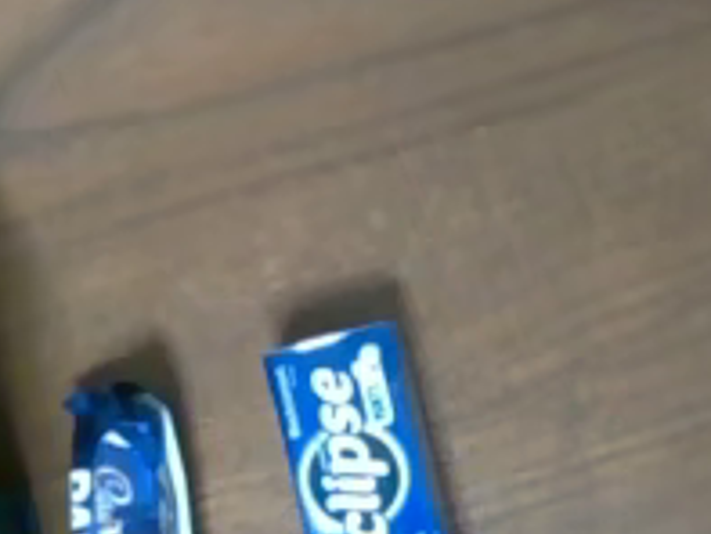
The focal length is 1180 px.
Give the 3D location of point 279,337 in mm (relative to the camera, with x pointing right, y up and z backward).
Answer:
(-23, -22, -362)

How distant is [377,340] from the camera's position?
33.3cm

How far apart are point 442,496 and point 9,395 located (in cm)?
14.2

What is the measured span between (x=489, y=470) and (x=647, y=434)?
0.047 metres

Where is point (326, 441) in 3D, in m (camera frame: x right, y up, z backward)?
(-0.008, -0.050, -0.331)

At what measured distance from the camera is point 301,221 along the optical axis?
0.366 m

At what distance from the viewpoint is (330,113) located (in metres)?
0.369

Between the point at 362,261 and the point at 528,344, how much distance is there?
57 millimetres

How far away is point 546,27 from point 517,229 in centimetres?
6.3

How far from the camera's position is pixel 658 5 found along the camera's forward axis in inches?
13.97

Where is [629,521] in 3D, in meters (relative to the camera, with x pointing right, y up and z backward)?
(0.079, -0.074, -0.334)

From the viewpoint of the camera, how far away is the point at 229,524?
35.6 centimetres

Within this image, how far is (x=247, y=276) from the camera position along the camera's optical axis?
1.202 feet

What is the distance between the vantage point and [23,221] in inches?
15.11

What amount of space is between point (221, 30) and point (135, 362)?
11.0 centimetres

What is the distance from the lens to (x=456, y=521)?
1.125 ft

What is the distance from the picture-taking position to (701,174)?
1.130 feet
